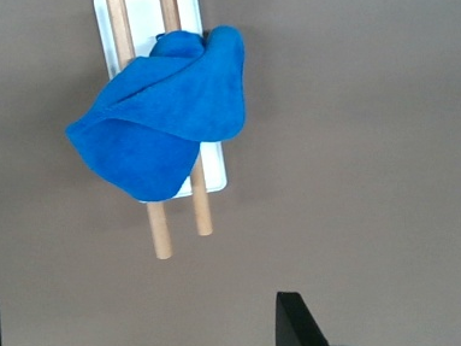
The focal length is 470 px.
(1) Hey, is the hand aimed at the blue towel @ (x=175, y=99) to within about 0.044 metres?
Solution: No.
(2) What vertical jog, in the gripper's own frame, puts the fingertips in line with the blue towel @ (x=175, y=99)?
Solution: Up: 0.066 metres.
